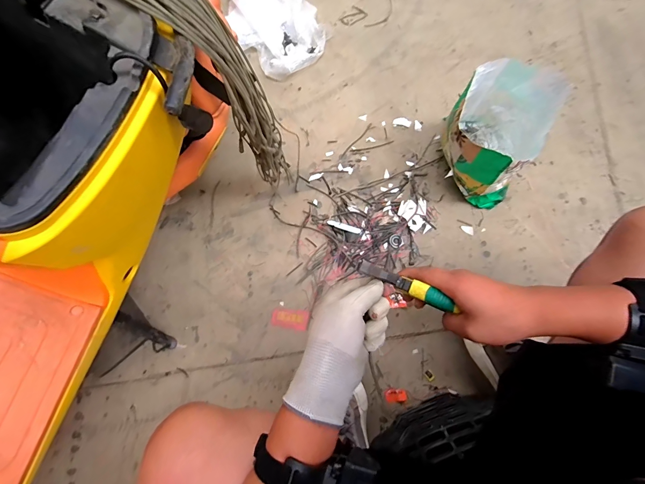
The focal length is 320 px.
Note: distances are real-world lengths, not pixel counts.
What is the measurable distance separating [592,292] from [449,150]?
49.1 centimetres

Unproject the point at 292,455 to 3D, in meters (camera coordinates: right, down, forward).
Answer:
(-0.027, 0.188, 0.282)

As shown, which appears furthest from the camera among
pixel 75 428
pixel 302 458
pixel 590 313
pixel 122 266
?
pixel 75 428

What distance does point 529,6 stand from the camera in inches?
40.15

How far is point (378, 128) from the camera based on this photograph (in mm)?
931

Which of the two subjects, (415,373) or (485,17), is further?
(485,17)

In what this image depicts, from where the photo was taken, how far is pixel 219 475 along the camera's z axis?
1.026 feet

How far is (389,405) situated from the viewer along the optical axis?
2.430 ft

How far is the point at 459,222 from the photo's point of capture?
2.753 ft

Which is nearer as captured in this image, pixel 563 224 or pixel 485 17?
pixel 563 224

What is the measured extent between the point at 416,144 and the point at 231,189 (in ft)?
1.763

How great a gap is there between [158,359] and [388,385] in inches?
21.69

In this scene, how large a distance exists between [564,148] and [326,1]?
866mm

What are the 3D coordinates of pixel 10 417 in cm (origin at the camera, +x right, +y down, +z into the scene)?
(-50.1, 28.2, 51.5)

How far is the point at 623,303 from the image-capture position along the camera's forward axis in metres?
0.308

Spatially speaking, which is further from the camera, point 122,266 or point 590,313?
point 122,266

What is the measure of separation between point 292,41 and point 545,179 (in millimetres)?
853

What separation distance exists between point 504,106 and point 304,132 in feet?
1.726

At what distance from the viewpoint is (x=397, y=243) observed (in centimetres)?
83.1

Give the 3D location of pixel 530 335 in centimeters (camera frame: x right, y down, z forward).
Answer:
(20.7, 9.3, 31.9)

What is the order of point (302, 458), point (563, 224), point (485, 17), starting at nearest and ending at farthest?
point (302, 458) < point (563, 224) < point (485, 17)

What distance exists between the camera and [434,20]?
3.302 ft

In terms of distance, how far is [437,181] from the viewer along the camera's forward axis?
2.833ft
